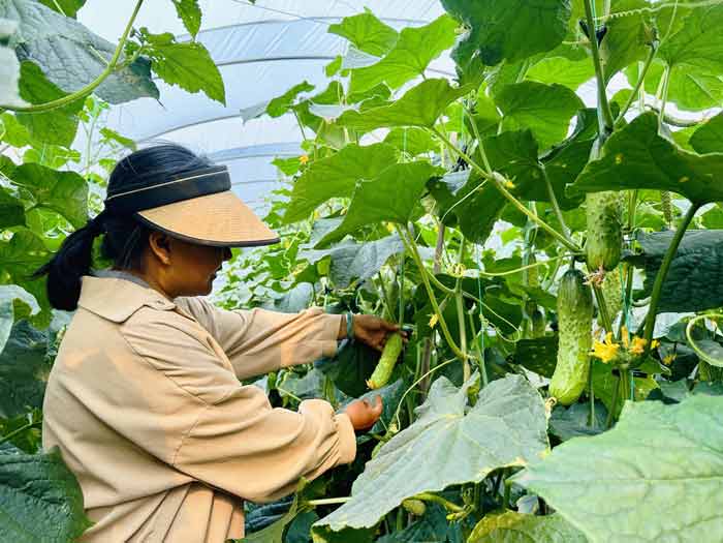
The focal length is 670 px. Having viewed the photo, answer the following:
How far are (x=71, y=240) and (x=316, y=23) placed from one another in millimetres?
5597

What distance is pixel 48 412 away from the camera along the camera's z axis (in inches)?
44.9

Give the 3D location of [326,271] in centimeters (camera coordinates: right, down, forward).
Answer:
(-8, 0, 153)

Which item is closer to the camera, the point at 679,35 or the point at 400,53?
the point at 679,35

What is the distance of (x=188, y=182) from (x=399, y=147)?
1.69 ft

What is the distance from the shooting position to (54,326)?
1.48 m

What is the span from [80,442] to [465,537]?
641mm

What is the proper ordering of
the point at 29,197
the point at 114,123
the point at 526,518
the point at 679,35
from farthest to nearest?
the point at 114,123
the point at 29,197
the point at 679,35
the point at 526,518

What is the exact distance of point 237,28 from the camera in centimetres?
652

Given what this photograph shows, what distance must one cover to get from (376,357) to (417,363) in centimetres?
23

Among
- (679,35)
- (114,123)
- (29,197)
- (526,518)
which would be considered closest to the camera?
(526,518)

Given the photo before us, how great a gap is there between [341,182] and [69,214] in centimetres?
65

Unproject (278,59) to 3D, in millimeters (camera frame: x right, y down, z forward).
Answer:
(-889, -2263, 7207)

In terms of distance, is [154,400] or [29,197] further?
[29,197]

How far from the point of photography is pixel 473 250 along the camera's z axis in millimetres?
1486

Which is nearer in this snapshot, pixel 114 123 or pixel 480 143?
pixel 480 143

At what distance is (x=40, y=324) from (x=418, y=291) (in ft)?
2.66

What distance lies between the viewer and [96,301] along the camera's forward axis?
116 centimetres

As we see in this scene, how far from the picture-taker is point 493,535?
0.60 m

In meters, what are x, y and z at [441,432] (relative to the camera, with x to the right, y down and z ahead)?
(0.08, 0.16, 0.68)

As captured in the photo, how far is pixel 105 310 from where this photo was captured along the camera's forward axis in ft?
3.71

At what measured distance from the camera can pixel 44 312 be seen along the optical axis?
1.45 metres

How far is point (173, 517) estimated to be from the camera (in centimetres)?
108
